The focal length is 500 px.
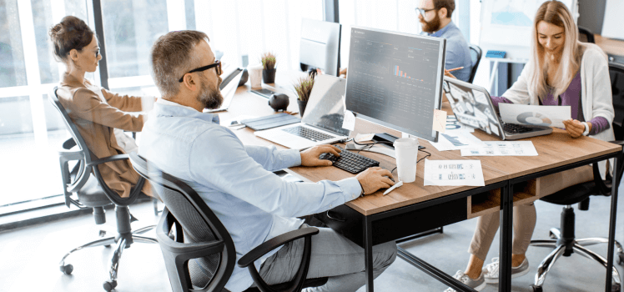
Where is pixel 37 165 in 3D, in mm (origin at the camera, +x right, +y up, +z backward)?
(-1830, -131, -3371)

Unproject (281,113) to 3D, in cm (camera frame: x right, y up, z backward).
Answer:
(-16, 17, -271)

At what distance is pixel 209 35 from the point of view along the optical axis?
3.62 metres

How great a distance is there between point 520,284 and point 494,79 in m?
2.89

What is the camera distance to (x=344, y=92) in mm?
2227

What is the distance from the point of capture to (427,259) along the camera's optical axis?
8.68 ft

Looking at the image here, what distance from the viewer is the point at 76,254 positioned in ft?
9.56

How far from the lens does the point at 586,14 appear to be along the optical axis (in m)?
3.81

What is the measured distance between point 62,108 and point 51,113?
116cm

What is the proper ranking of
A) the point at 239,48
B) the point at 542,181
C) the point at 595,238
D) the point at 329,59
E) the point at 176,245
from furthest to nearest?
the point at 239,48 → the point at 329,59 → the point at 595,238 → the point at 542,181 → the point at 176,245

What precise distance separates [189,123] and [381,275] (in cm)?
146

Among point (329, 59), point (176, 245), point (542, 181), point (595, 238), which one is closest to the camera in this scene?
point (176, 245)

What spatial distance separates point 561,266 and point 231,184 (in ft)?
6.16

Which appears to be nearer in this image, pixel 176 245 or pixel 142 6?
pixel 176 245

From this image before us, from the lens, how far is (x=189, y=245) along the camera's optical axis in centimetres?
141

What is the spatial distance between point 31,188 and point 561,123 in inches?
126

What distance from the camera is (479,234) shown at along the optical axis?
234 centimetres

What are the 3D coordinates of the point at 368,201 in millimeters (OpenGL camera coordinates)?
(172, -170, -1546)

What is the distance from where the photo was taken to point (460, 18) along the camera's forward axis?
4961mm

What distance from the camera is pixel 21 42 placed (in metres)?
3.05

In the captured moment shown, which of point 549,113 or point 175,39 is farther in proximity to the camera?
point 549,113

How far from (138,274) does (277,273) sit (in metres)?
1.38

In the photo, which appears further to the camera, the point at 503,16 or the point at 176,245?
the point at 503,16
